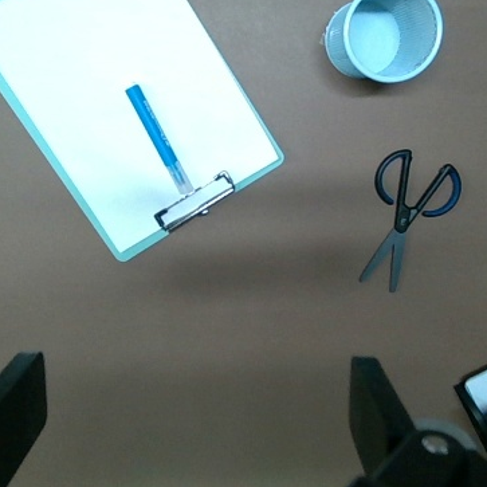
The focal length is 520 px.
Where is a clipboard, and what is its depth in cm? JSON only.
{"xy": [101, 23], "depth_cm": 54.8}
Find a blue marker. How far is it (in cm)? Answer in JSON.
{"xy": [136, 97], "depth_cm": 54.8}
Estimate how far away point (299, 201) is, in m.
0.583
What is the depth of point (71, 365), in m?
0.610
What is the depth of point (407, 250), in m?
0.594
